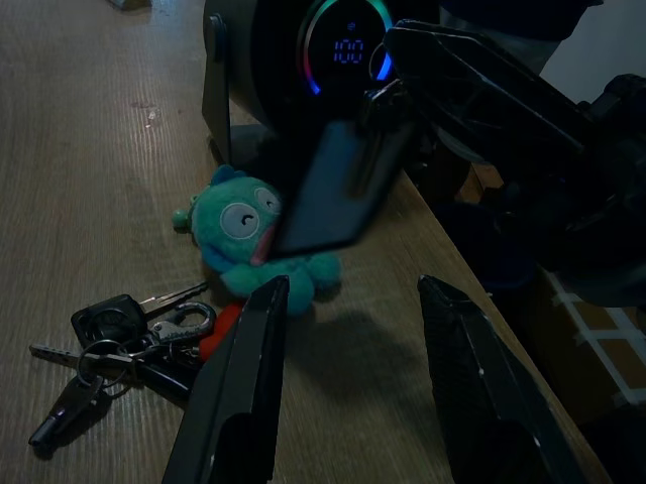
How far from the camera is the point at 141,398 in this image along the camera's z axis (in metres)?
0.213

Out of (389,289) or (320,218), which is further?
(389,289)

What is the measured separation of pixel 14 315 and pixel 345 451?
0.199 m

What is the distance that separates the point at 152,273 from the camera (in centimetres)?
26.3

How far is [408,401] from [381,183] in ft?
0.444

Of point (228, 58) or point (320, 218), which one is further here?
point (228, 58)

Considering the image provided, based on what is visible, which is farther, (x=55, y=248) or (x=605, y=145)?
(x=55, y=248)

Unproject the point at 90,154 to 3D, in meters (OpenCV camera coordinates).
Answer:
(-0.188, -0.073, 0.320)

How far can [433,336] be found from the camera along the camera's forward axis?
3.93 inches

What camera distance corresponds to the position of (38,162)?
30.2cm

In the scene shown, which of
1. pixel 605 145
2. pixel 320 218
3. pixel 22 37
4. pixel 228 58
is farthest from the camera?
pixel 22 37

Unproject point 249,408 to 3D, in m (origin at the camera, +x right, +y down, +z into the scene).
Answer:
(-0.013, 0.027, 0.068)

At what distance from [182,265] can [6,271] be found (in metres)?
0.100

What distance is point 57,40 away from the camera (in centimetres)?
41.4

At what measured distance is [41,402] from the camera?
0.658ft

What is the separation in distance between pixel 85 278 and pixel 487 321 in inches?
9.65

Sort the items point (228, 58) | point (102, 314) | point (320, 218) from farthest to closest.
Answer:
1. point (228, 58)
2. point (102, 314)
3. point (320, 218)

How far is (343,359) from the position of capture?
252mm

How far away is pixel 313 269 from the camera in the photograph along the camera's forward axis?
0.264 metres

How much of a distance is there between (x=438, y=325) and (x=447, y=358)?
0.010 meters

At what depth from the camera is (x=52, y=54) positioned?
0.397 meters

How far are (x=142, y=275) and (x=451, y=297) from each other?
0.720ft

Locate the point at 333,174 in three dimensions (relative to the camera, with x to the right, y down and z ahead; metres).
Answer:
(0.003, -0.031, 0.179)
